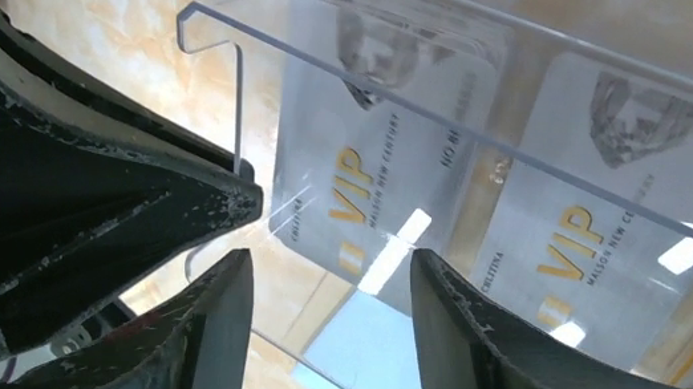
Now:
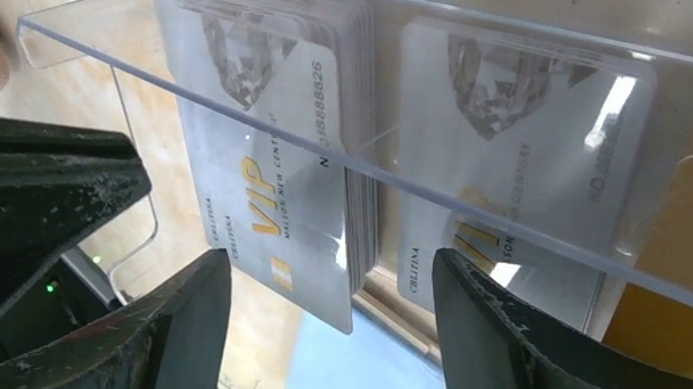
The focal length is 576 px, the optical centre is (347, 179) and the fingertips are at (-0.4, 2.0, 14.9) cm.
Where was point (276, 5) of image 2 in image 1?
[434, 22]
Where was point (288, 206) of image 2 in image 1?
[385, 197]
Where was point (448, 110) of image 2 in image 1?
[578, 136]
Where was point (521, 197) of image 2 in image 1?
[631, 219]
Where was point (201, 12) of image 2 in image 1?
[343, 9]
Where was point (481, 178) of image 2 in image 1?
[594, 199]
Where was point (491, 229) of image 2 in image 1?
[590, 242]
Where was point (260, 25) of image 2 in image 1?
[429, 38]
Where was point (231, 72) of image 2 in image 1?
[359, 67]
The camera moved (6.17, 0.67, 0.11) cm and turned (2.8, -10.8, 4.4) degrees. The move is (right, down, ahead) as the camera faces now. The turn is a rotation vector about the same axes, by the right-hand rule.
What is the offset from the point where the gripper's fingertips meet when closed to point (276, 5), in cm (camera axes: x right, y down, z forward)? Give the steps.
Same point in image 1: (434, 22)
Lens distortion: small
Corrected for the turn = (434, 22) rotated by (-2.8, 10.8, -4.4) degrees = (536, 35)
Disparity in x = 536 - 276 = 260 px
Pixels from centre = 536 - 347 = 189 px
Depth = (focal length * move right - pixels from centre * move ahead) / disparity = (576 * 6.17 - 189 * 0.11) / 260 = (3553.92 - 20.79) / 260 = 3533.13 / 260 = 13.6 cm
Right of the camera = (x - centre x) * depth / focal length = (276 - 347) * 13.6 / 576 = -1.7 cm
Down from the camera = (y - centre y) * depth / focal length = (5 - 179) * 13.6 / 576 = -4.1 cm
Offset = (right, down, depth) - fingertips = (-1.7, -4.1, 13.6) - (-0.4, 2.0, 14.9) = (-1.3, -6.1, -1.3) cm
If I closed now, would that point be between the fingertips? no
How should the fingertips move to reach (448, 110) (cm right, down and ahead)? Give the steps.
Same point in image 1: (578, 136)
Lens distortion: small
Corrected for the turn = (578, 136) rotated by (-2.8, 10.8, -4.4) degrees = (711, 138)
Disparity in x = 711 - 448 = 263 px
Pixels from centre = 711 - 347 = 364 px
Depth = (focal length * move right - pixels from centre * move ahead) / disparity = (576 * 6.17 - 364 * 0.11) / 263 = (3553.92 - 40.04) / 263 = 3513.88 / 263 = 13.4 cm
Right of the camera = (x - centre x) * depth / focal length = (448 - 347) * 13.4 / 576 = 2.3 cm
Down from the camera = (y - centre y) * depth / focal length = (110 - 179) * 13.4 / 576 = -1.6 cm
Offset = (right, down, depth) - fingertips = (2.3, -1.6, 13.4) - (-0.4, 2.0, 14.9) = (2.7, -3.6, -1.5) cm
If I closed now, would that point be between the fingertips? no
